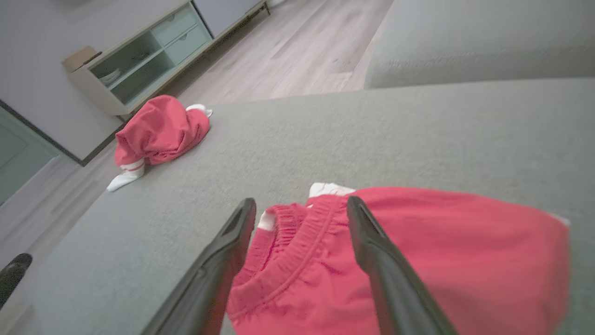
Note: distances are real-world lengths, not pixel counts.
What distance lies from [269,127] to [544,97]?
303 millimetres

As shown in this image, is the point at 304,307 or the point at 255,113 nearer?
the point at 304,307

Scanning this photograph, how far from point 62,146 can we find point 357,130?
223.7cm

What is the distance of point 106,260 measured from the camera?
11.53 inches

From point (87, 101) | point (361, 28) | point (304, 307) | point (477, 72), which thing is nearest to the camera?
point (304, 307)

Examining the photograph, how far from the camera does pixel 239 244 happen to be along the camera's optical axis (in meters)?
0.082

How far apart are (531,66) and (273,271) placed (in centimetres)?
45.1

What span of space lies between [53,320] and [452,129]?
1.734ft

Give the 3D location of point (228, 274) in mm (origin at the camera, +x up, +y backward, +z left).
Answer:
(-29, -75, 23)

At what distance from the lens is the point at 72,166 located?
6.048ft

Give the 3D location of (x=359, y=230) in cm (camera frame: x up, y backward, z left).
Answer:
(-1.7, -8.6, -2.3)

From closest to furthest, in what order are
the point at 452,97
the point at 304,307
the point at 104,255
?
the point at 304,307 → the point at 452,97 → the point at 104,255

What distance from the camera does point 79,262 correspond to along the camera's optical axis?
0.323 metres

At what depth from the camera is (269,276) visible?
5.34 inches

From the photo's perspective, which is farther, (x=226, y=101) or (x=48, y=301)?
(x=226, y=101)

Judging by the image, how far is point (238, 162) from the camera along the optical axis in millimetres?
302

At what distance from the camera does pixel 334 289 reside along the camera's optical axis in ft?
0.403

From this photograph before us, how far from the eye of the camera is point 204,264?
0.072m

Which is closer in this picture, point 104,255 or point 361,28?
point 104,255

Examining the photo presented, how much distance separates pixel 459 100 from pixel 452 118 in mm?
34

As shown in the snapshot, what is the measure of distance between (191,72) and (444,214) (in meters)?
2.658

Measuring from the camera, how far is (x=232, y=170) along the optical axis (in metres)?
0.295

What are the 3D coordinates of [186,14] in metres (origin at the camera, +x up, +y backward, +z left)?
(1.404, -1.822, 0.909)
